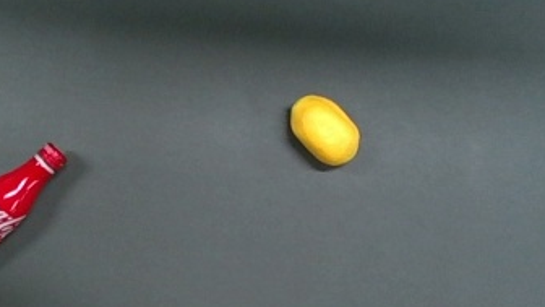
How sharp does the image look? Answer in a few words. Slightly soft and low-resolution
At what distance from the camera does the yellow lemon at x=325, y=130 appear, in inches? 25.7 in
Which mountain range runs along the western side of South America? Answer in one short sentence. The Andes run along the western side of South America.
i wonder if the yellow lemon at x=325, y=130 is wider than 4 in nope
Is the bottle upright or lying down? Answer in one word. Lying
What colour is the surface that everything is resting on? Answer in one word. Grey
